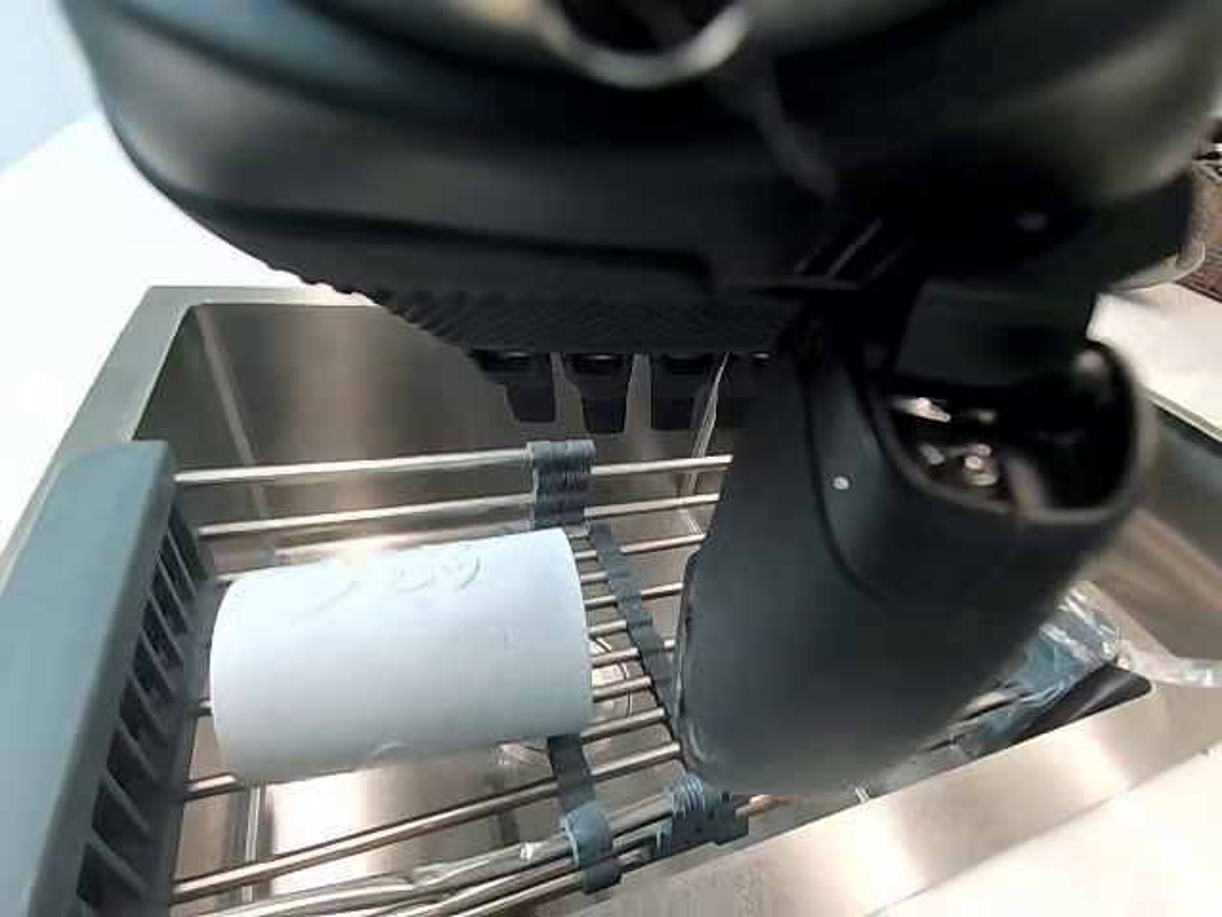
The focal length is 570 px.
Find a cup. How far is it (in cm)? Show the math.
Location: (392, 658)
Opposite edges: (380, 553), (414, 758)
Size in the image = √((414 - 380)² + (758 - 553)²) = 208 px
True size ≈ 7.2 cm
Distance from the camera = focal length · true size / size in the image = 570 · 7.2 / 208 = 19.7 cm
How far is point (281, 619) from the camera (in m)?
0.185
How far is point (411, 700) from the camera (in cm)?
18.6
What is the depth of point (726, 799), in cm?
18.2
